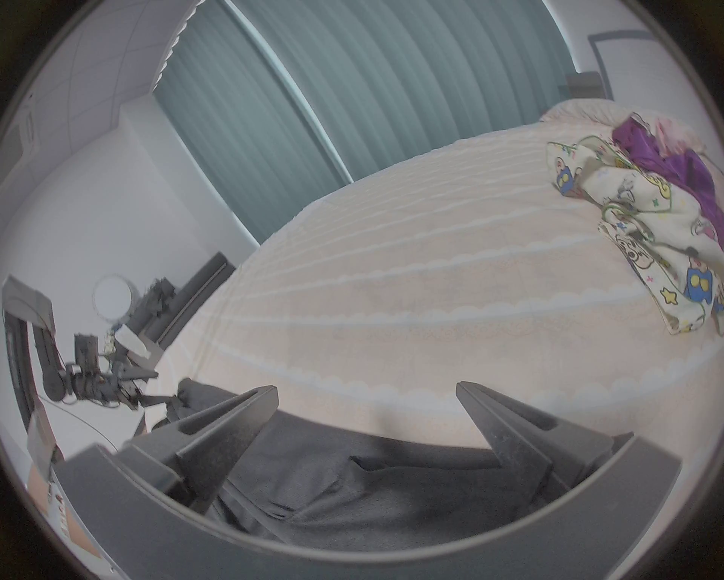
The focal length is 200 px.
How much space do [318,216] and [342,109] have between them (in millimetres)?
945

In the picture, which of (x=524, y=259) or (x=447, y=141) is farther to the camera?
(x=447, y=141)

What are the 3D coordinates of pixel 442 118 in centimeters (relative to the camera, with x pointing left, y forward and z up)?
(-50.4, 91.6, 106.7)

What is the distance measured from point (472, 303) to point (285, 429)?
20.6cm

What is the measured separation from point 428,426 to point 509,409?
7.2cm

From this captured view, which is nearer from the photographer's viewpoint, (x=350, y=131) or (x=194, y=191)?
(x=350, y=131)

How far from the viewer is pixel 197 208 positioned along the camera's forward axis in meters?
1.753

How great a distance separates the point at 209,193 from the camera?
1.805m

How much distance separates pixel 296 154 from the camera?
1.369 meters

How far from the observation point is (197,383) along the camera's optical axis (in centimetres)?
27.5

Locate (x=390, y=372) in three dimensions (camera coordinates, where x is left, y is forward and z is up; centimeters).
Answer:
(-2.4, 15.6, -6.9)

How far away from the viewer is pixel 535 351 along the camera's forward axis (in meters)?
0.106

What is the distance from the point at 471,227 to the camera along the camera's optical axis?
240mm

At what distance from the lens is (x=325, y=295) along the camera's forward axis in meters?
0.297

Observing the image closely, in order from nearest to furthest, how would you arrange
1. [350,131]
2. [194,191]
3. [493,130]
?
[493,130] < [350,131] < [194,191]

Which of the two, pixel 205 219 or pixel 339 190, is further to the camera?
pixel 205 219

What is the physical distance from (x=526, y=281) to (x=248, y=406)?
21.8 centimetres

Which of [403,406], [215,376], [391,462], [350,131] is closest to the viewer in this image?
[391,462]

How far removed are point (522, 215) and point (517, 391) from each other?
8.87 inches

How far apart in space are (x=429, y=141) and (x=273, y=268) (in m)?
1.253

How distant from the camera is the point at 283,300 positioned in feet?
1.183

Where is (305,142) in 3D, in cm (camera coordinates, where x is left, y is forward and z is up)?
(43.9, 127.9, 115.8)

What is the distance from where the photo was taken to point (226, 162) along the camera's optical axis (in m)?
1.521
